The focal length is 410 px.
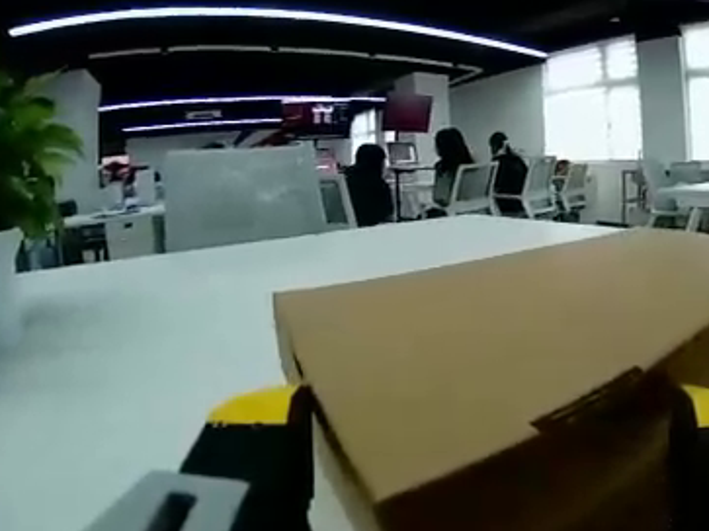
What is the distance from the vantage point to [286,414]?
107 millimetres

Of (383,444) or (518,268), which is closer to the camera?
(383,444)

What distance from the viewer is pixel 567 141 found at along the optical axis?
4.76m

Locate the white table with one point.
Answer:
[84,366]

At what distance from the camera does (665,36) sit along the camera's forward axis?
318.8 centimetres

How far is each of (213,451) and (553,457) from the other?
83mm

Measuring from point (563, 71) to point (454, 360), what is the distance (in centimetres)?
583.3

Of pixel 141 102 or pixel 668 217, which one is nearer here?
pixel 668 217

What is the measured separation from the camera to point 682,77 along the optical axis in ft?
10.34

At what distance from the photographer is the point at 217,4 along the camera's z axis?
9.844ft

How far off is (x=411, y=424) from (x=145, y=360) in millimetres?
347

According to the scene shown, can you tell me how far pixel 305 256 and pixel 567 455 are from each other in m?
0.73

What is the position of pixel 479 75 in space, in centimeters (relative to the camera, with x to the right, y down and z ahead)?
(180.5, -292.4, 562.5)

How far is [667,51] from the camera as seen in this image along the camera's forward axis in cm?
322.7

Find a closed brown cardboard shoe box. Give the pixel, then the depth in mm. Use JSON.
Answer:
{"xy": [516, 326], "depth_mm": 143}

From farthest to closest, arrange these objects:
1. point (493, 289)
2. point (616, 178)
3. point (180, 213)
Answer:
1. point (616, 178)
2. point (180, 213)
3. point (493, 289)

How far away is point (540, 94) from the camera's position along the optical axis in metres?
4.82

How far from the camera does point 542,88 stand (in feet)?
15.84

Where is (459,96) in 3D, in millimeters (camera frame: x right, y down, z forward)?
(1576, -2663, 5954)
